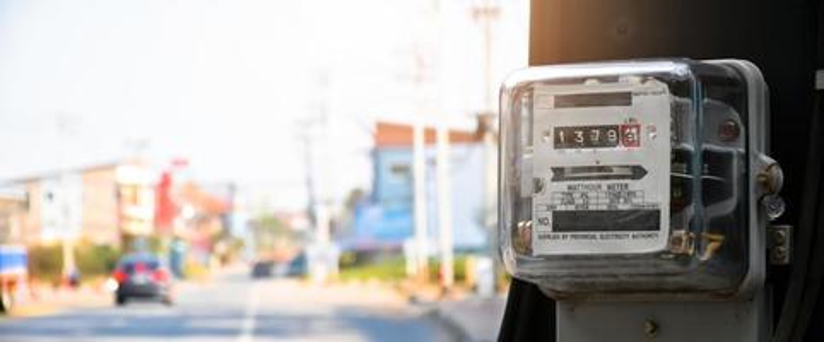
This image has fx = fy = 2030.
Judging by the image, how wide do you think the metal frame of meter located at (600, 168) is? Measure in cm. Reply in plain English.
=> A gripper closing on the metal frame of meter located at (600, 168) needs an opening of about 7.7 centimeters.
Width across the meter housing located at (636, 180), please. Measure in cm. Reply in plain English.
=> The physical width of the meter housing located at (636, 180) comes out to 13.4 centimeters.
How much distance separates the camera from the metal frame of meter located at (600, 168)? Measure in cm. Reply in plain English.
=> The range from the camera to the metal frame of meter located at (600, 168) is 115.3 centimeters.
how far apart the meter housing located at (636, 180) and the metal frame of meter located at (600, 168)
Measure in cm. Reply in plain English.
=> Measured point to point, the meter housing located at (636, 180) and the metal frame of meter located at (600, 168) are 2.1 centimeters apart.
